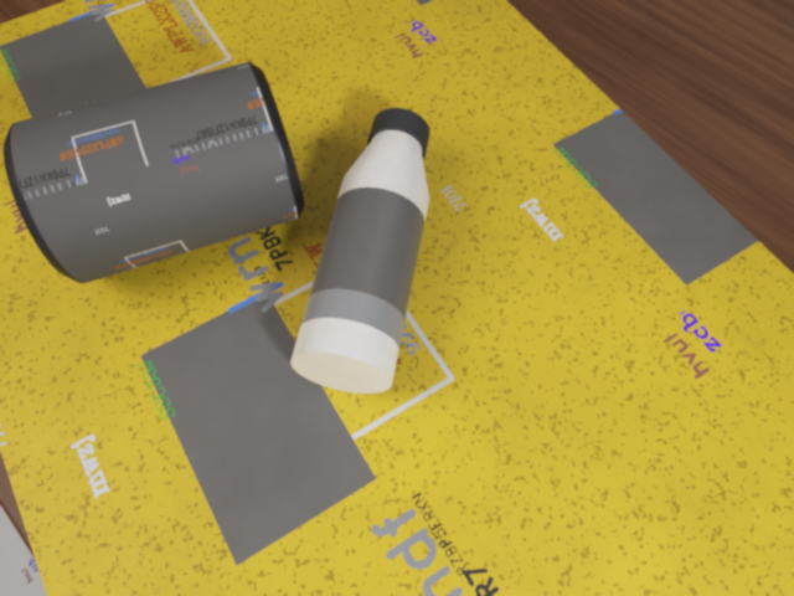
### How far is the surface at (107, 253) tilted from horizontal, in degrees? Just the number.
86

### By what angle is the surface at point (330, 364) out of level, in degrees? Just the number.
90

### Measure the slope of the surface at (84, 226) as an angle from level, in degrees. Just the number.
60

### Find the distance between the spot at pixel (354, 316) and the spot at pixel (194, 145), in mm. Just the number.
95

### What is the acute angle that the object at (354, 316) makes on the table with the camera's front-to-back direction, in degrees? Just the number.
11

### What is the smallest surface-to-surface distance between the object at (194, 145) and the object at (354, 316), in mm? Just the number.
14

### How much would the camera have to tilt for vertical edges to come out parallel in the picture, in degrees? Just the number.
62

